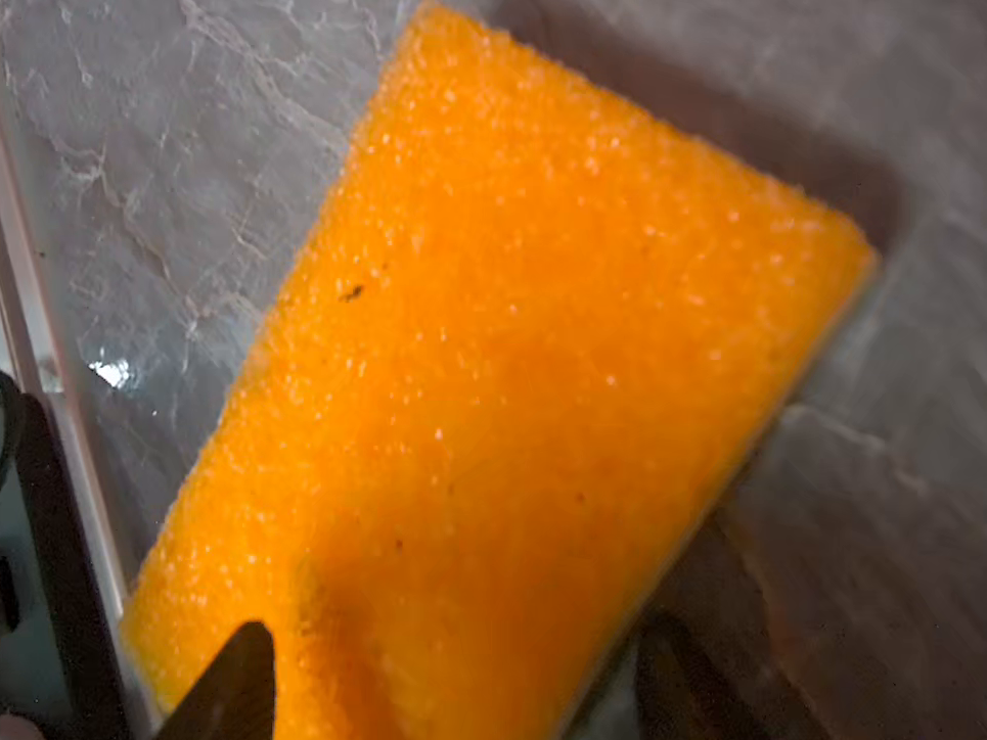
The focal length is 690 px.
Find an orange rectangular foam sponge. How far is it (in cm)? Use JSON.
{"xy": [551, 318], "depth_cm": 8.9}
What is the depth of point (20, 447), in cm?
16.7
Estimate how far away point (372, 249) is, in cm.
10.6
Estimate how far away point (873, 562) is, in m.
0.086
